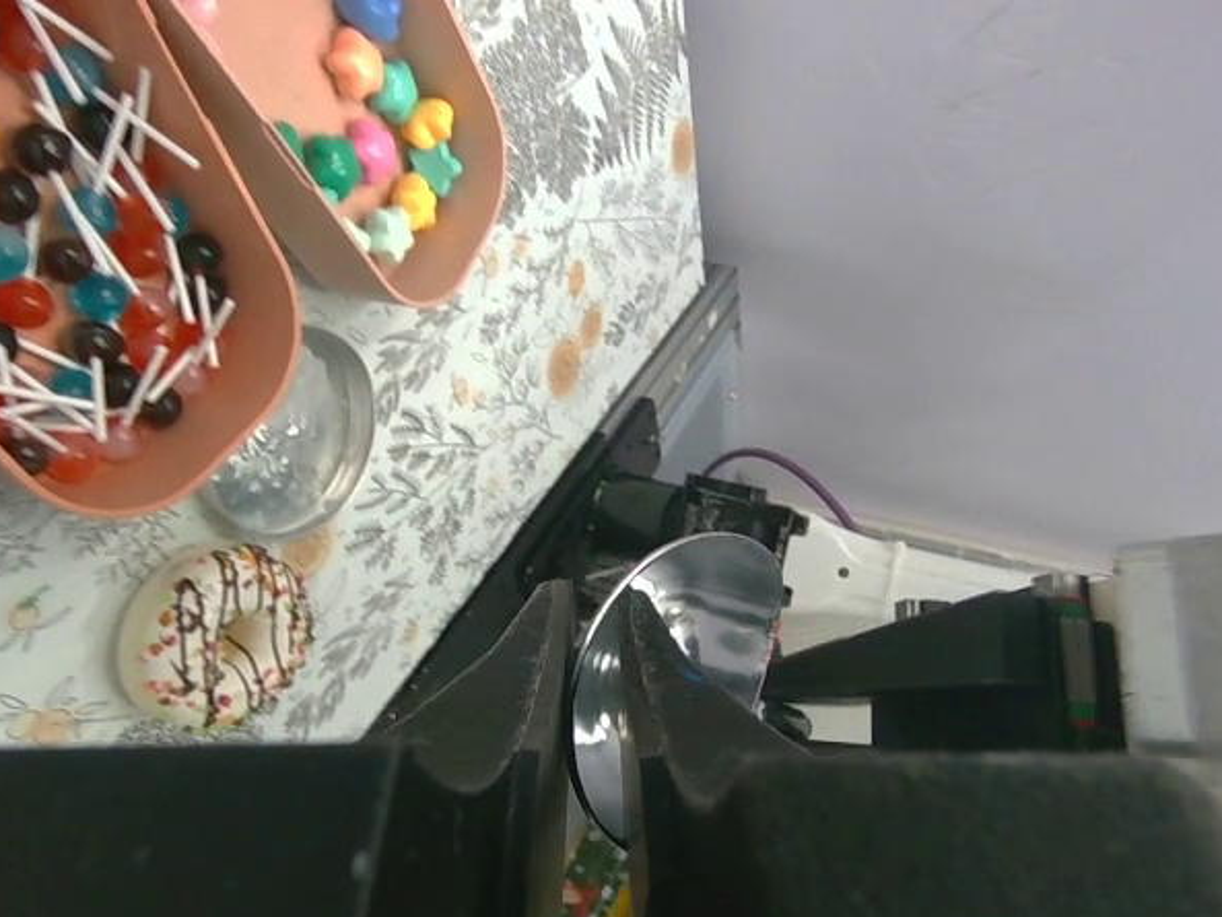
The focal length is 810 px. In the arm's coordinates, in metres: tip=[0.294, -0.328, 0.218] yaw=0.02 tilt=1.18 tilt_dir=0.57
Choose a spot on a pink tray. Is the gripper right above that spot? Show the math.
Pink tray: at (254, 66)
Going straight down, the gripper lands at: (19, 460)
Gap right in the image: about 0.103 m
Gap up in the image: about 0.110 m
Image right, in the arm's axes = (cos(yaw), sin(yaw)) = (cos(0.02), sin(0.02)) = (1.000, 0.020)
Image up, in the arm's axes = (-sin(yaw), cos(yaw)) = (-0.020, 1.000)
Move = gap right * image right + gap up * image up = 0.103 * (1.000, 0.020) + 0.110 * (-0.020, 1.000) = (0.101, 0.112) m
Goal = tip + move = (0.294, -0.328) + (0.101, 0.112) = (0.395, -0.216) m
Distance to move = sqrt(0.101^2 + 0.112^2) = 0.151 m
Lined up (within 0.02 m)? 0.151 >= 0.02, so no
